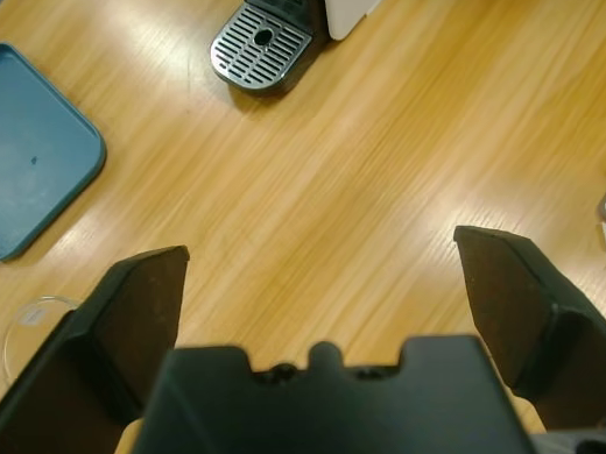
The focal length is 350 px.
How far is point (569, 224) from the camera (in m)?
0.28
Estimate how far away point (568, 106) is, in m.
0.30
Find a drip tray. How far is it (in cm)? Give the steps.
Location: (258, 47)
Edges: (235, 84), (276, 17)
Size in pixels = √((276 − 235)² + (84 − 17)²) = 79 px
Real size ≈ 7.5 cm
Distance = focal length × real size / size in pixels = 350 × 7.5 / 79 = 33.2 cm
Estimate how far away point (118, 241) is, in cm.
33.0
